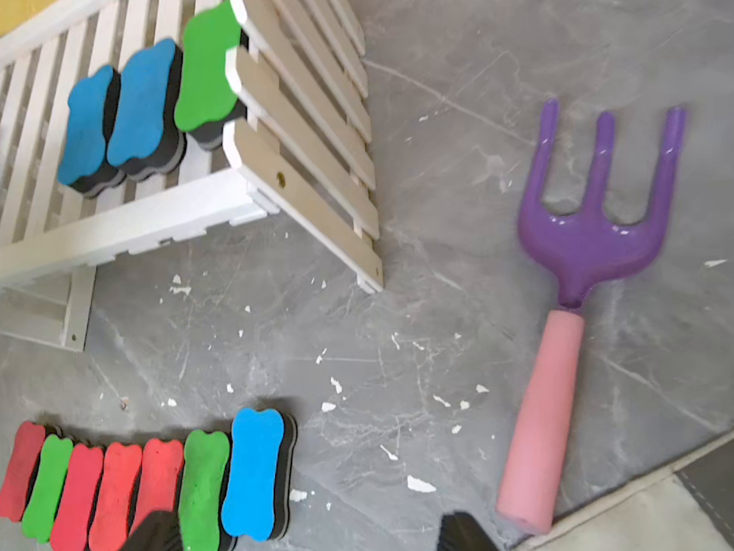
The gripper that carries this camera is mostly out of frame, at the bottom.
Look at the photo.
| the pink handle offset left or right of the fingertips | Right 12.1cm. |
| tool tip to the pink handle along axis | 12.7cm. |
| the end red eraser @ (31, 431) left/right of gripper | Left. |
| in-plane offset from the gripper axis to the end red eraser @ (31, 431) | Left 22.7cm, down 22.1cm. |
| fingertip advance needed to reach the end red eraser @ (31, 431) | 24.6cm. |
